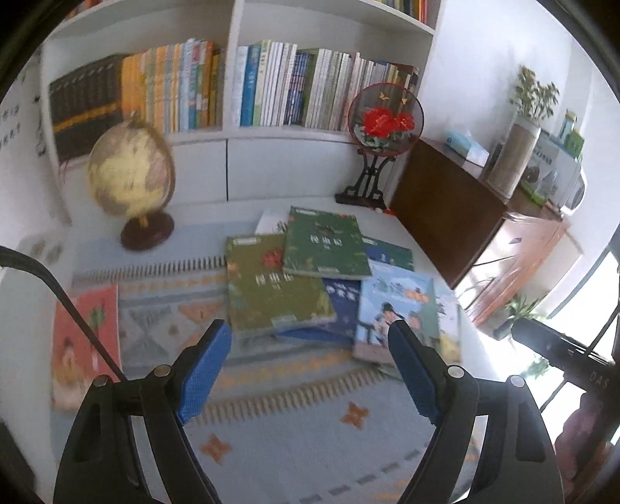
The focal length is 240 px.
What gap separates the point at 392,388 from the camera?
1.040 feet

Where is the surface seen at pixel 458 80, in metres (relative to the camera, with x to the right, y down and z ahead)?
(0.463, -0.548, 0.464)

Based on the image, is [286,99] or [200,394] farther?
[286,99]

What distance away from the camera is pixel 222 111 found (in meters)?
0.437

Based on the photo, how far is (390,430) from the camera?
0.876 feet

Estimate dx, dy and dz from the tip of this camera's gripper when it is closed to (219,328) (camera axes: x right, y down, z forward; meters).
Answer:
(-0.040, -0.003, -0.030)

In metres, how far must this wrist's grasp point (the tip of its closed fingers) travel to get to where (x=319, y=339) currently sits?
0.244

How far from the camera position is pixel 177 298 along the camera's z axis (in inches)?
14.49

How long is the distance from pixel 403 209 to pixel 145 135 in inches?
28.05

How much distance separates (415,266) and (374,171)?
0.922 feet

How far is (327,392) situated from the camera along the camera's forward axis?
0.305 metres

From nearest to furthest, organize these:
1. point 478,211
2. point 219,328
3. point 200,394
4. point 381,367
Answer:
point 200,394 → point 219,328 → point 381,367 → point 478,211

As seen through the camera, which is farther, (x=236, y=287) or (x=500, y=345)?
(x=500, y=345)

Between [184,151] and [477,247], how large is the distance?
0.710 meters

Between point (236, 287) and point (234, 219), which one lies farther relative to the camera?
point (234, 219)

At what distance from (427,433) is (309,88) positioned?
0.748m

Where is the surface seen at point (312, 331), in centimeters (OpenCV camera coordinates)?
(0.9, 11.5, 36.3)

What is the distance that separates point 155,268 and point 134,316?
0.112 metres

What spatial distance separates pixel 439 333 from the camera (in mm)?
387

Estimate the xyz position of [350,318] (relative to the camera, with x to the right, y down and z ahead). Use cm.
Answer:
(7.3, 10.0, 38.6)

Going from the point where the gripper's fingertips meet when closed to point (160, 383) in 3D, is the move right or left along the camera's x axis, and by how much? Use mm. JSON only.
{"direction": "left", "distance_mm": 50}

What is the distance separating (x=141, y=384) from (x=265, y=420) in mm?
265

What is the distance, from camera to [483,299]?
2.586 feet

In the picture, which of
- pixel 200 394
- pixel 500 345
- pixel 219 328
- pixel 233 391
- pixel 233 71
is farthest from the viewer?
pixel 500 345

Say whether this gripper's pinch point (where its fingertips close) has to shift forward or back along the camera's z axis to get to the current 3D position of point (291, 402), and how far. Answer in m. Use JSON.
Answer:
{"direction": "forward", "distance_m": 0.156}

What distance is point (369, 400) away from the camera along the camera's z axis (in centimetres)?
30.1

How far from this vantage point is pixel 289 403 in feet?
0.936
